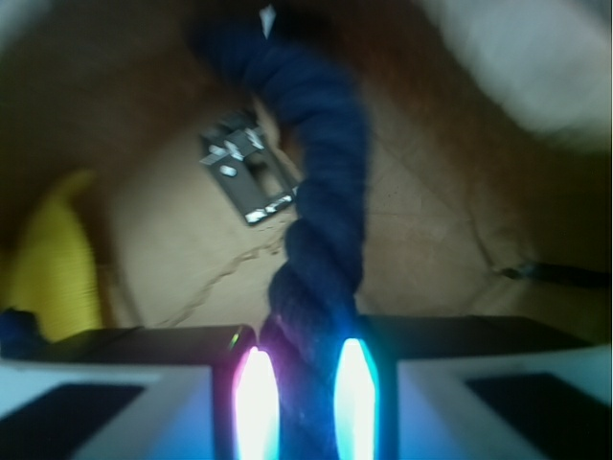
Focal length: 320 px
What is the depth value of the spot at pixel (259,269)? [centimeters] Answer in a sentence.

The spot at pixel (259,269) appears at a camera distance of 15.6 centimeters.

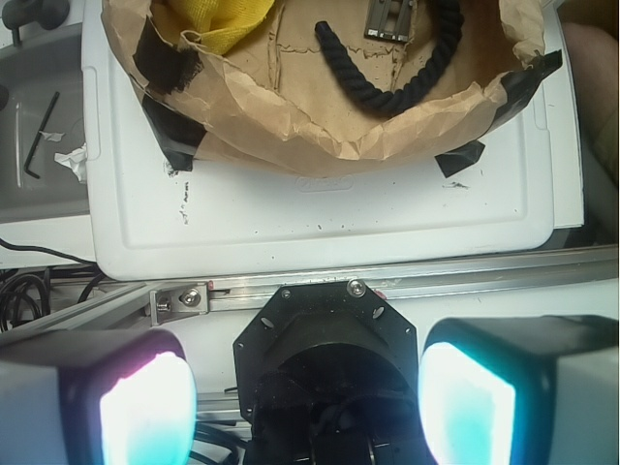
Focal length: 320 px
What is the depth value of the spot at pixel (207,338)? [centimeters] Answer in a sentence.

The spot at pixel (207,338) appears at a camera distance of 29.5 centimeters.

